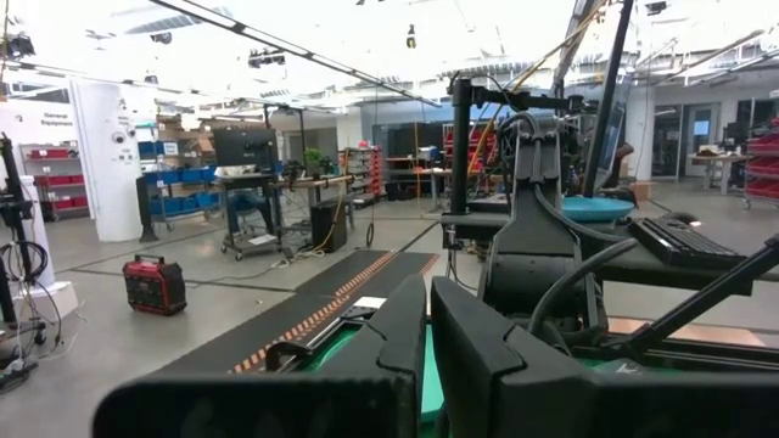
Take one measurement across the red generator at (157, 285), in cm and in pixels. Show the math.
Actual size ≈ 50.7 cm
Edge pixels: (125, 285), (185, 285)
Size in pixels = 185 - 125 = 60 px
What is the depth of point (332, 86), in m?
5.897
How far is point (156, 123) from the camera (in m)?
5.387
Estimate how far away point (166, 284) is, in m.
3.028
